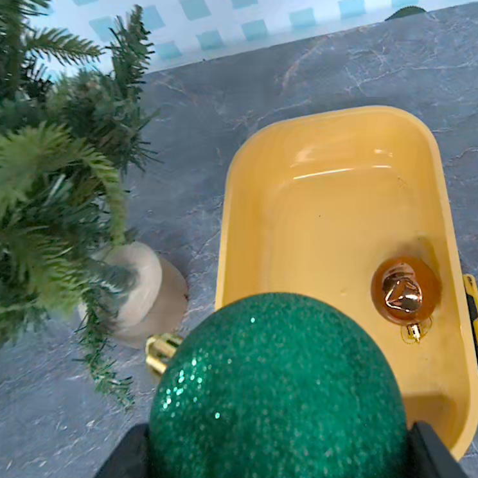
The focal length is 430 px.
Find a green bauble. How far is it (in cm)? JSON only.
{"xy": [279, 413], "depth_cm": 7.6}
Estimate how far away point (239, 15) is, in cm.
52.3
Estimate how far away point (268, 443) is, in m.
0.074
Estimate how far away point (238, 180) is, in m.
0.356
